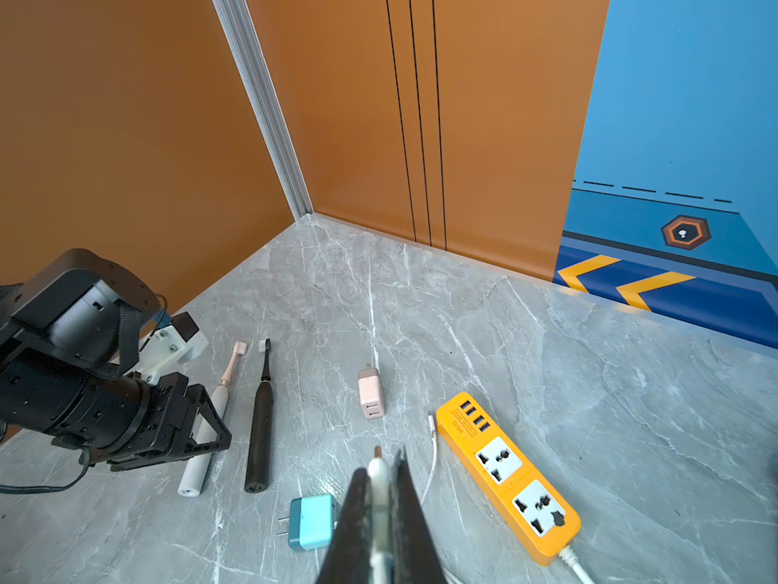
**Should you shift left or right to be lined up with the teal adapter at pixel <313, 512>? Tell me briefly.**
I'm going with left.

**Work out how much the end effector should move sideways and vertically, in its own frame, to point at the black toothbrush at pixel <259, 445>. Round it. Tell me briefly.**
It's 15 cm to the left and 25 cm down.

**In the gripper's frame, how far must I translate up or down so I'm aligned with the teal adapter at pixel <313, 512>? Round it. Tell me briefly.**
The gripper should go 26 cm down.

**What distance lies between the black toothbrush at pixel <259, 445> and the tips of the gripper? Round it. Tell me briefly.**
I estimate 38 cm.

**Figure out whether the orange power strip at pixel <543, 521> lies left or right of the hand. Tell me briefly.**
The answer is right.

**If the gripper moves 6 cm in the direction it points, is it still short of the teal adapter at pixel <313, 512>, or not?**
Yes

